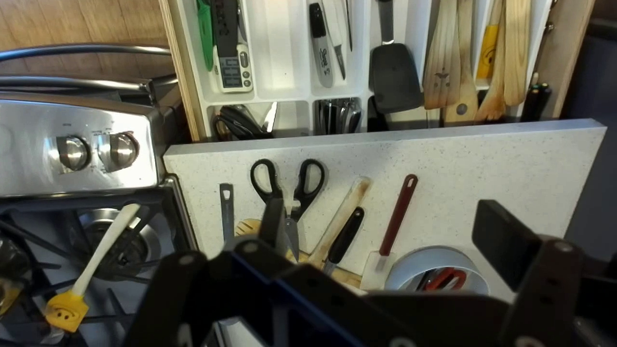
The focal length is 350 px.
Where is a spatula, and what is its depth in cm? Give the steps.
Position in the image: (67, 307)
Edge pixels: (56, 326), (125, 205)
Size in the image = sqrt((125 - 56)^2 + (326 - 205)^2) = 139 px
Actual size: about 21.9 cm
Depth = focal length * actual size / size in the image = 350 * 21.9 / 139 = 55.1 cm
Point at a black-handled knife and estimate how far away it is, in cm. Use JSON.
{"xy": [348, 233], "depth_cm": 60.8}
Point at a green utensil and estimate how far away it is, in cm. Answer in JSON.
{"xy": [204, 20], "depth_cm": 56.8}
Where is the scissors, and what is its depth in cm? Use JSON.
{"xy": [305, 196], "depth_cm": 56.3}
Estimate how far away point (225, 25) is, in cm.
57.1
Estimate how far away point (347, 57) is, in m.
0.615
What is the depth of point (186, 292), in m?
0.094
